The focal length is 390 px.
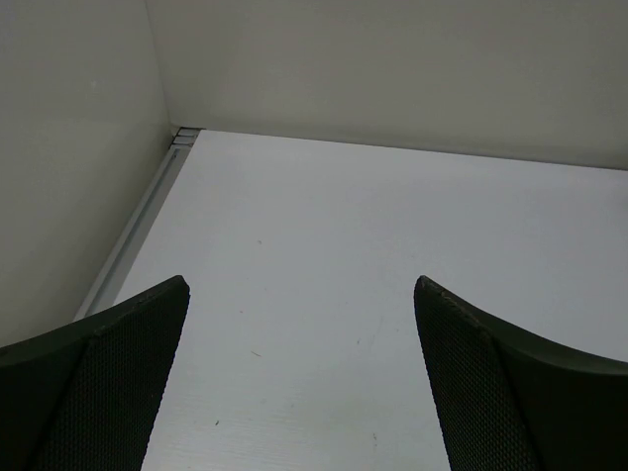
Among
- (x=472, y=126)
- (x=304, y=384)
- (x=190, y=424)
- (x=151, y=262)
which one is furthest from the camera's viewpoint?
(x=472, y=126)

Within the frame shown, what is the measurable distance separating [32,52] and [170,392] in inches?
14.33

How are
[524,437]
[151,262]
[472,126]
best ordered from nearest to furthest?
[524,437] → [151,262] → [472,126]

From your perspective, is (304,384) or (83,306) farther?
(83,306)

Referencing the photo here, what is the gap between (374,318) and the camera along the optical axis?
1.522 ft

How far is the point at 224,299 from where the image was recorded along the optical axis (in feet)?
1.523

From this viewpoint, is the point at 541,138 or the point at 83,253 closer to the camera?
the point at 83,253

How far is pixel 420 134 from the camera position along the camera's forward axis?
2.471ft

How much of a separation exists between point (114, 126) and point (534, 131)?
72.8cm

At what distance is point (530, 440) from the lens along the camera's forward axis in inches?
2.68

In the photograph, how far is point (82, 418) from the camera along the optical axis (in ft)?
0.269

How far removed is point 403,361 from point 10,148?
1.481 ft

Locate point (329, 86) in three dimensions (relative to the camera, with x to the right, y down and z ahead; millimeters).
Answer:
(28, -267, 698)

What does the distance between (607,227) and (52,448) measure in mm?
767

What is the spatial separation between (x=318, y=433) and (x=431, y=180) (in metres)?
0.466

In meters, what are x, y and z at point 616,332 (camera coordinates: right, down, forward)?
(0.377, 0.121, 0.477)

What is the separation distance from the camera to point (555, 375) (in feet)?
0.198

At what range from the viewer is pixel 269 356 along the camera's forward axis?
0.418 metres

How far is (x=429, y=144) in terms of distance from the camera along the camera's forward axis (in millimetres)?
770

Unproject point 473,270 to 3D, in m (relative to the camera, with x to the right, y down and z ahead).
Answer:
(0.220, 0.048, 0.532)

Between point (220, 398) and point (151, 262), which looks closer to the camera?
point (220, 398)

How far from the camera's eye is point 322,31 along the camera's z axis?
0.632 m

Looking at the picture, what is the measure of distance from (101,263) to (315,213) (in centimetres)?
31.7
